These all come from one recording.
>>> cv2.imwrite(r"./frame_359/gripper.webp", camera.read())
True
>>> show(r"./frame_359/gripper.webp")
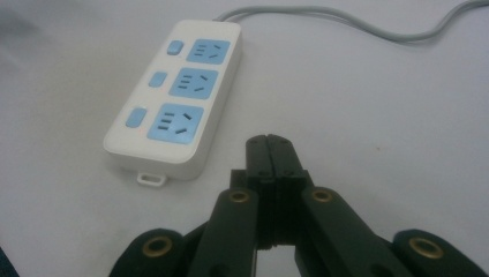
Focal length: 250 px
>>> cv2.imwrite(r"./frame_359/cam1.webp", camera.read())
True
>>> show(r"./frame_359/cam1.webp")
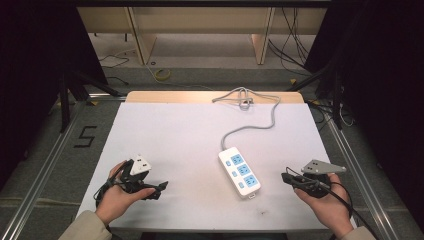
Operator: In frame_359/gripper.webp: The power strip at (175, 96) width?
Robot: 7.9 centimetres
